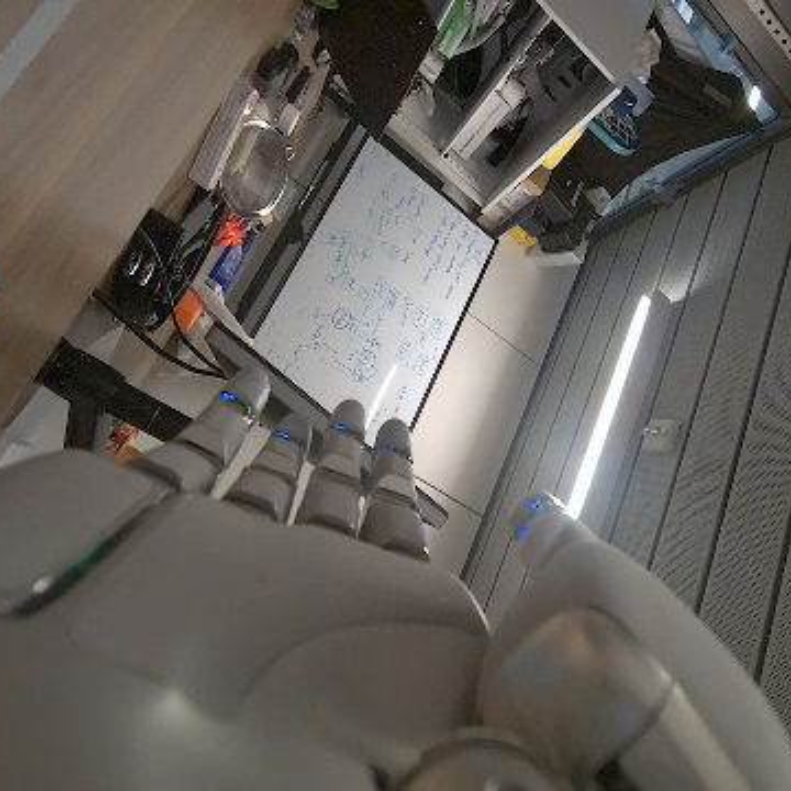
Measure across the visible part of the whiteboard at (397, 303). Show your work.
Actual span ≈ 72.0 cm
Edges: (303, 248), (451, 335)
Span in the image = √((451 - 303)² + (335 - 248)²) = 172 px
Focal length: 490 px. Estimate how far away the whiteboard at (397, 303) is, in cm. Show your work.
Depth = focal length · actual span / span in the image = 490 · 72.0 / 172 = 205.1 cm
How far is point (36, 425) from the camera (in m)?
0.521
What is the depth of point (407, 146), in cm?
216.8
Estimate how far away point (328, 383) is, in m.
2.002
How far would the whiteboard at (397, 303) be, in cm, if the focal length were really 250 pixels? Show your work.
Depth = focal length · actual span / span in the image = 250 · 72.0 / 172 = 104.7 cm
